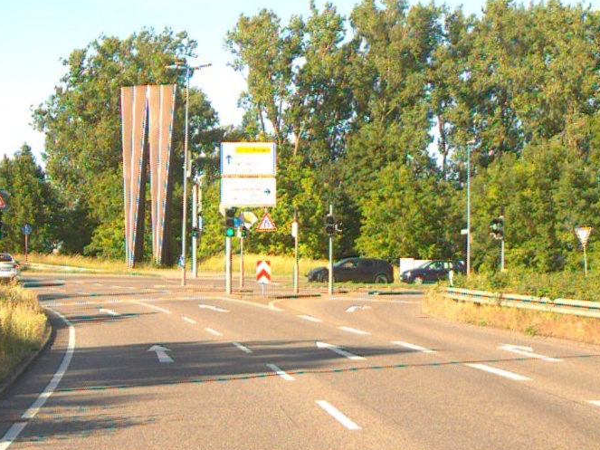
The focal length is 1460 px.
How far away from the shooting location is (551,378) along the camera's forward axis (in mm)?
19292

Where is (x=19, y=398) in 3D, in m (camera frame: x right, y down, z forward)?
(-3.22, 1.90, 16.58)

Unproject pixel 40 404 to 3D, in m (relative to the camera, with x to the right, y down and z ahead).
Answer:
(-2.87, 1.88, 15.99)

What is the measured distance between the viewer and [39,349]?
80.7 ft

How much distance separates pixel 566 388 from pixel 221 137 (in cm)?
4206

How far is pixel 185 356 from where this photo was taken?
24.0 m

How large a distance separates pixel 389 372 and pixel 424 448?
816 cm

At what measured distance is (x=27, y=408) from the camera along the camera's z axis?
15.4 metres

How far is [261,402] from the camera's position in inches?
640

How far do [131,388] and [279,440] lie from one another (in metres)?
5.53

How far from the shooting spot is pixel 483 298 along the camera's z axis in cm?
3749

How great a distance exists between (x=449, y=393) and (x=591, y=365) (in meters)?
5.38

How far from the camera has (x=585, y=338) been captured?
2909cm

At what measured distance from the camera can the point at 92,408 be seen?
50.9 feet

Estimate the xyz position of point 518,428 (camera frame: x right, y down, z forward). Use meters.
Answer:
(2.00, 1.79, 13.52)

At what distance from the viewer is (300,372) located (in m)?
20.2

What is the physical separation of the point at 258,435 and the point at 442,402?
11.6ft
